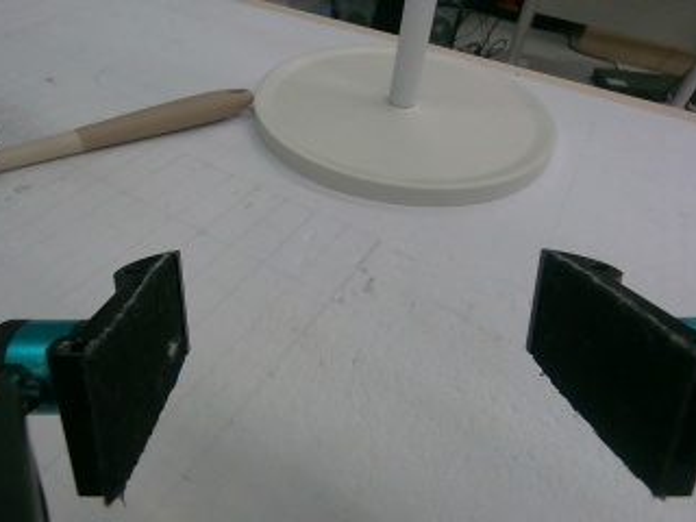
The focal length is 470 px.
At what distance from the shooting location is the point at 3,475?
44 mm

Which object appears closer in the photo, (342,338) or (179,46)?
(342,338)

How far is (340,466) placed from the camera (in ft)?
0.529

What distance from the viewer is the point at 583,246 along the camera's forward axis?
259 mm

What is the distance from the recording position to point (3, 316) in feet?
0.616

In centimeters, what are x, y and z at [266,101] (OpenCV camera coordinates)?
(-5.6, -10.9, 32.0)

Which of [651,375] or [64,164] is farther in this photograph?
[64,164]

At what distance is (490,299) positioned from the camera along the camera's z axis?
22.5cm

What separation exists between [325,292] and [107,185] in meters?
0.144

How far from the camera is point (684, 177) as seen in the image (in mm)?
319

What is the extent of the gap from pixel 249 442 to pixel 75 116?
0.267 metres

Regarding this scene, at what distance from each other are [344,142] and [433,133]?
0.059 meters

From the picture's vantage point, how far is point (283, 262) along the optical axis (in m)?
0.228

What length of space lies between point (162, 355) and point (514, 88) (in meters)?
0.356

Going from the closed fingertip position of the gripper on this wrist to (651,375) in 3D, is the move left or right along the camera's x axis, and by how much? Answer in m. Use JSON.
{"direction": "right", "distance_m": 0.047}

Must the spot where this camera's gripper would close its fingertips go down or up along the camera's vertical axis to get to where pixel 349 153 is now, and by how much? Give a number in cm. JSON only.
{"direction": "up", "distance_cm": 7.0}

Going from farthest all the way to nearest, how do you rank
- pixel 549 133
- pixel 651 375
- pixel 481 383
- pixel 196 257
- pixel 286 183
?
1. pixel 549 133
2. pixel 286 183
3. pixel 196 257
4. pixel 481 383
5. pixel 651 375

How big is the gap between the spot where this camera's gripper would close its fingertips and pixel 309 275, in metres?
0.113

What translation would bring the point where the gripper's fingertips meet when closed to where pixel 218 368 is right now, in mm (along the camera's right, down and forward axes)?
(-50, 36, 70)

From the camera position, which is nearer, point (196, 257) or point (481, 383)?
point (481, 383)

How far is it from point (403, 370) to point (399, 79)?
210 millimetres

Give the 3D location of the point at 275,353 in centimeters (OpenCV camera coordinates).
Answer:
(-3.0, 3.7, 19.0)

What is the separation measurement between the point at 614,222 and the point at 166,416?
25.3cm

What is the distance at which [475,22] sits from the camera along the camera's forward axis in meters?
2.399

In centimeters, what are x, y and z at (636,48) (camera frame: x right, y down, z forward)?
(122.9, -91.1, 212.4)

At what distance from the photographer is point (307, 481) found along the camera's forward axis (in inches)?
6.15

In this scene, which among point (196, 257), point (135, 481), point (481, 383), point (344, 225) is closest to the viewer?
point (135, 481)
